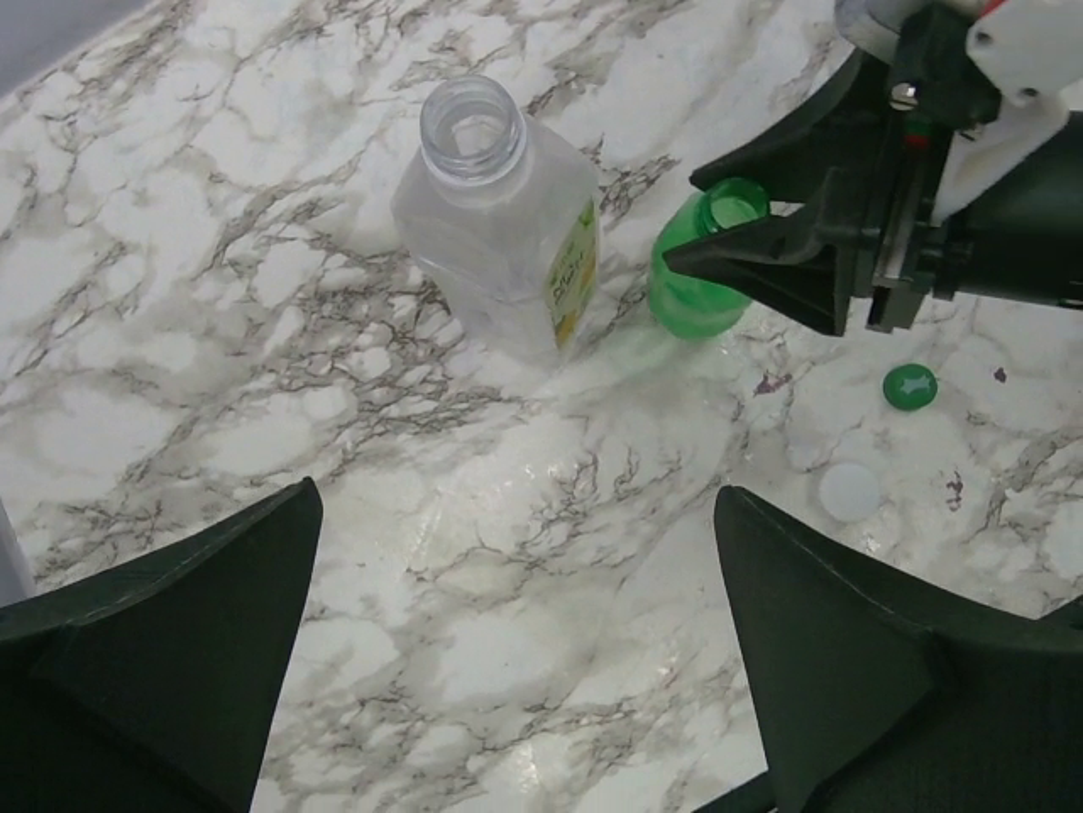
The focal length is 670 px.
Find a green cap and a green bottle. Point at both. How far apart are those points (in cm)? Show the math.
Green cap: at (911, 388), depth ≈ 42.2 cm
Green bottle: at (694, 309), depth ≈ 34.3 cm
Gap in the image plane ≈ 16.1 cm
Depth gap = 42.2 - 34.3 = 7.9 cm
Straight-line distance = √(gap in the image plane² + depth gap²) = √(16.1² + 7.9²) = 17.9 cm
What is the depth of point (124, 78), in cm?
51.6
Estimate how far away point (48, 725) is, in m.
0.067
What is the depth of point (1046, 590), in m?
0.411
